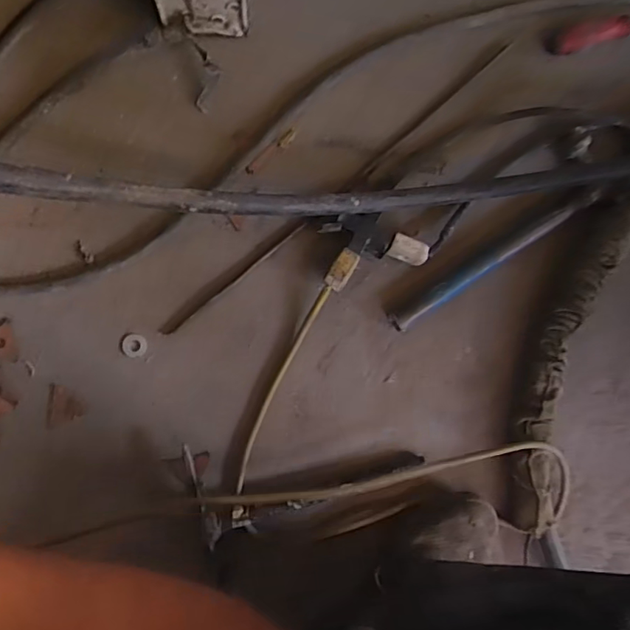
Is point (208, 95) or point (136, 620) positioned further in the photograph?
point (208, 95)

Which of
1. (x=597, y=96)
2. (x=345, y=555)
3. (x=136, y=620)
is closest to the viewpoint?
(x=136, y=620)

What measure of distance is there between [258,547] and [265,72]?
48.3 cm

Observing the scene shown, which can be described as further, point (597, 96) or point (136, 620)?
point (597, 96)

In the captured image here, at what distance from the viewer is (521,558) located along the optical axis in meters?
0.610

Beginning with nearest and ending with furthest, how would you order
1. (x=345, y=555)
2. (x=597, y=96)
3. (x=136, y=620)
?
1. (x=136, y=620)
2. (x=345, y=555)
3. (x=597, y=96)

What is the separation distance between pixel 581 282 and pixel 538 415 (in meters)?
0.154

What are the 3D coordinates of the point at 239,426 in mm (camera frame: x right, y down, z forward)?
(-78, 114, 560)

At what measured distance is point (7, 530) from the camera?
54.7 centimetres

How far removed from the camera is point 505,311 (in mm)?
606

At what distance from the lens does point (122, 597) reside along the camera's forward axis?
25.5 cm

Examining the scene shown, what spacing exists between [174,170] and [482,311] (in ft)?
1.202

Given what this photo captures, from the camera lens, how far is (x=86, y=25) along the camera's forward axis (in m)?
0.536

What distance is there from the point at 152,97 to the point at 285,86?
135mm

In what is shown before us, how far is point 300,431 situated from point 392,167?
296 millimetres

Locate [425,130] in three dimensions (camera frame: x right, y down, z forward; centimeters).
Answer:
(12.0, -20.0, 59.3)

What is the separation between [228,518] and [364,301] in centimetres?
26.0

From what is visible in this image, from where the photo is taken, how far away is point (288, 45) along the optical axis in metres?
0.570

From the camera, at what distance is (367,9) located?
2.109 ft

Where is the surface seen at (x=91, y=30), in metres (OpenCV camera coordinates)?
(-0.220, -0.279, 0.536)

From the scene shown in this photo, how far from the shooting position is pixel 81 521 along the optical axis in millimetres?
556

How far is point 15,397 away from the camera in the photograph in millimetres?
532

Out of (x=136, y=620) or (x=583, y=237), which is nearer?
(x=136, y=620)
